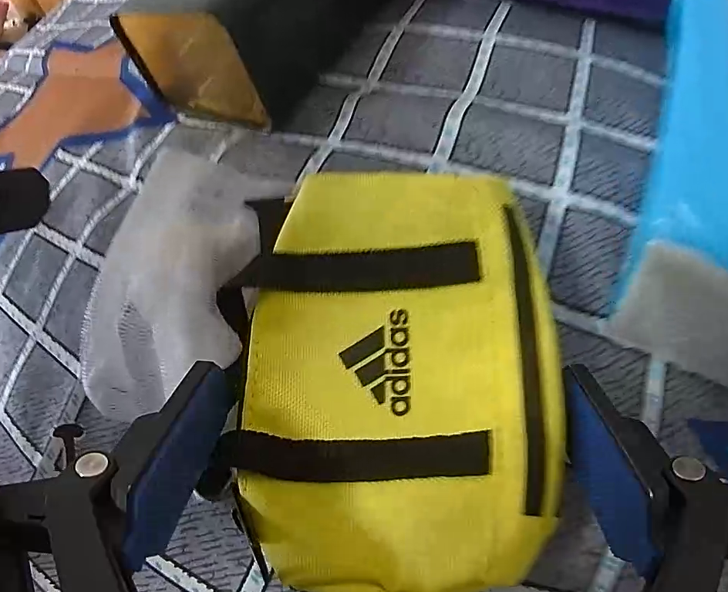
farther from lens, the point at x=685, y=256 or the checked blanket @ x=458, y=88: the checked blanket @ x=458, y=88
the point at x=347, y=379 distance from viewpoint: 112 mm
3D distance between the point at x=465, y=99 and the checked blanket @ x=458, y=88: 7 mm
